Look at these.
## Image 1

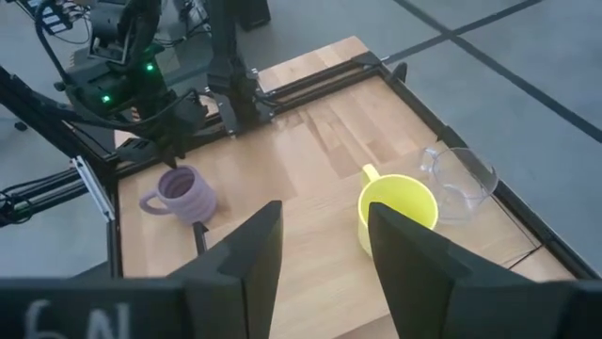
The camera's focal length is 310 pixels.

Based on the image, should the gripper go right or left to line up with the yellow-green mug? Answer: right
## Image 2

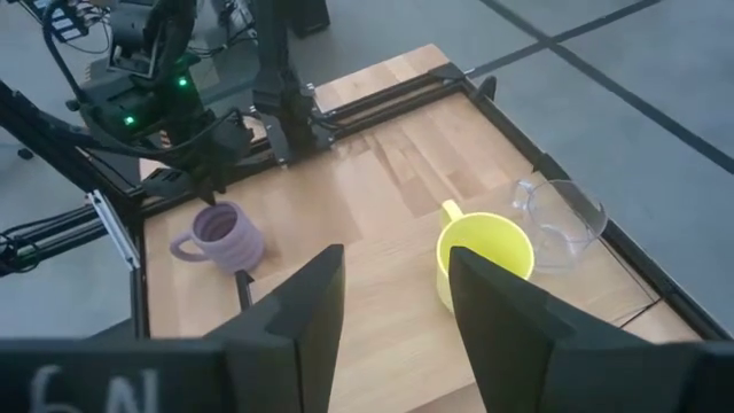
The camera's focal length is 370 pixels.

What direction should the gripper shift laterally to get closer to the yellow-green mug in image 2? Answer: right
